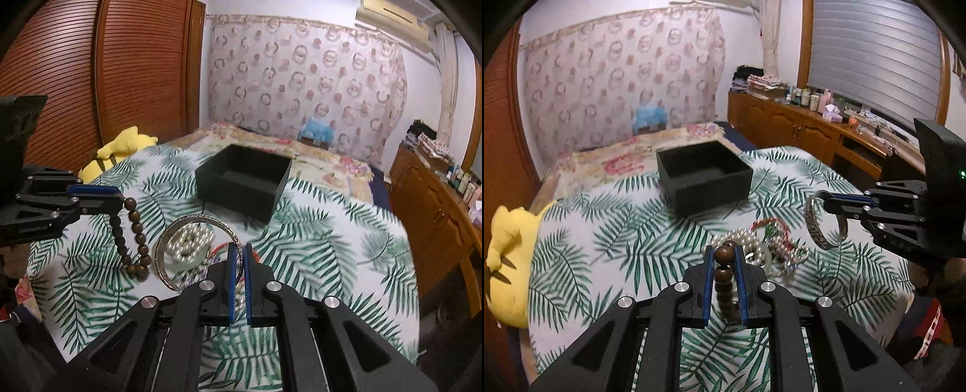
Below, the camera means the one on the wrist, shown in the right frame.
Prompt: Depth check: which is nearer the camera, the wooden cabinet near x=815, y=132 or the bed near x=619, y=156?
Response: The bed.

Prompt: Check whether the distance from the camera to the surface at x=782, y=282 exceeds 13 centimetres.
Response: Yes.

